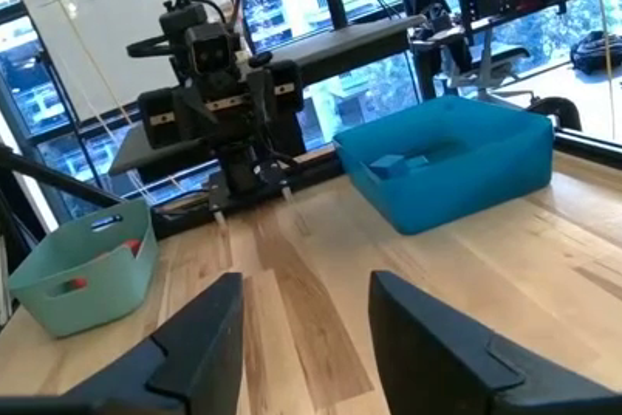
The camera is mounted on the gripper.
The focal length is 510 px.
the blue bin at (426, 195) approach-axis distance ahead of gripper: 38 centimeters.
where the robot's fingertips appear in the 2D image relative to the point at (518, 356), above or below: Above.
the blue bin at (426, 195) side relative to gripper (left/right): Right.
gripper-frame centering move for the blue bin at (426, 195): Right by 15 centimeters, down by 11 centimeters.
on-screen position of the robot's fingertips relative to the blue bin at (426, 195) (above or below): Below.
